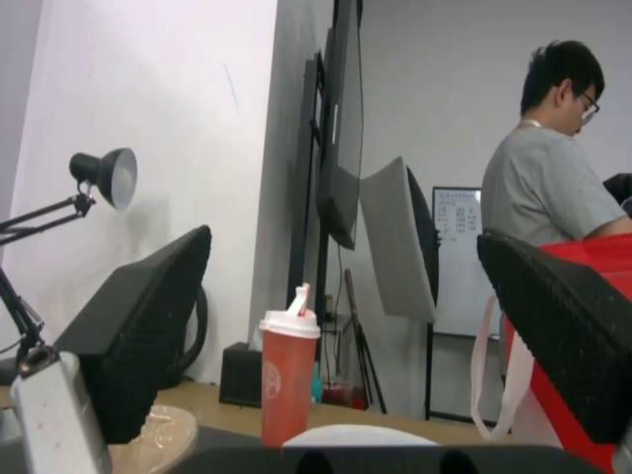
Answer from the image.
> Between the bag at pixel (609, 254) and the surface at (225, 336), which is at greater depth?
The surface at (225, 336)
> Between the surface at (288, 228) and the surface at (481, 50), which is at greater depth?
The surface at (481, 50)
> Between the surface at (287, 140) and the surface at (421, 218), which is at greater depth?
The surface at (421, 218)
